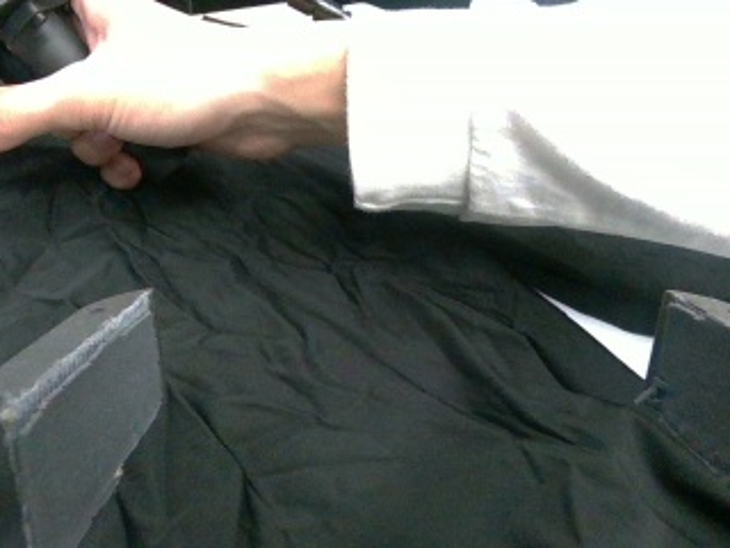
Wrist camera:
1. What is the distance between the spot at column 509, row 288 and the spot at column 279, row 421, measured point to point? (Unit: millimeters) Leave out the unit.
126
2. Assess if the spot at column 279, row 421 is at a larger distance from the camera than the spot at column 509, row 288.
no
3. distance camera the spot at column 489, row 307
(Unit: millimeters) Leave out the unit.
224
